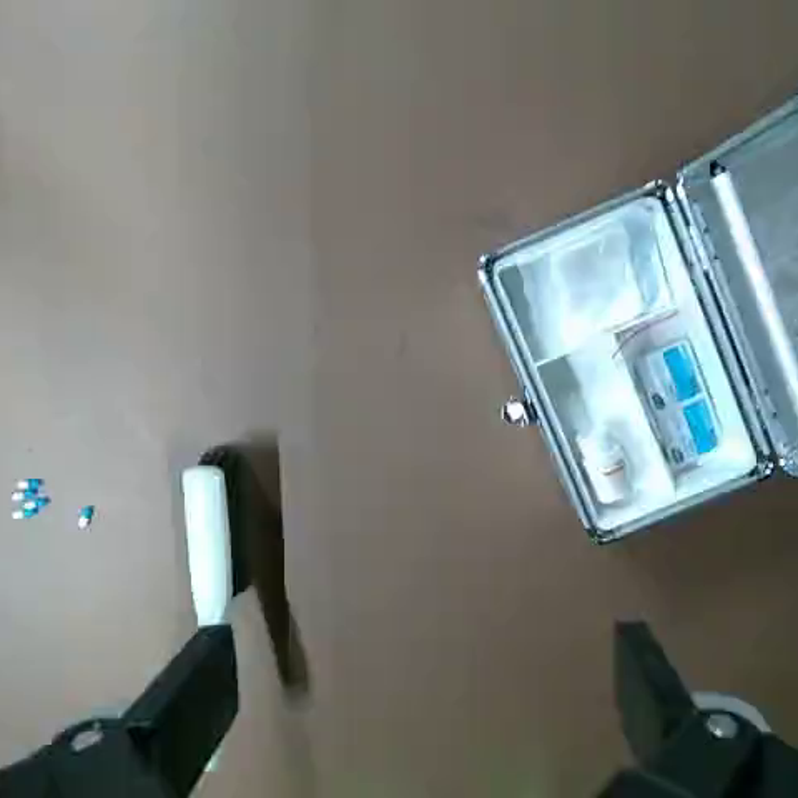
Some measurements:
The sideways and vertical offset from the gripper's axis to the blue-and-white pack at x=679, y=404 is 7.2 inches to the right and 0.3 inches up.
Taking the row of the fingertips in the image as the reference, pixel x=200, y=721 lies below it.
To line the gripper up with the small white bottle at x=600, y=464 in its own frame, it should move 4.6 inches to the right and 1.5 inches down.
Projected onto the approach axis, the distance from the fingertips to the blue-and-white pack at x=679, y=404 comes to 15.0 inches.
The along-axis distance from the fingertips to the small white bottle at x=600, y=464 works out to 14.5 inches.
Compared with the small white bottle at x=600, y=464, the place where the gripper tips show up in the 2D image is lower.
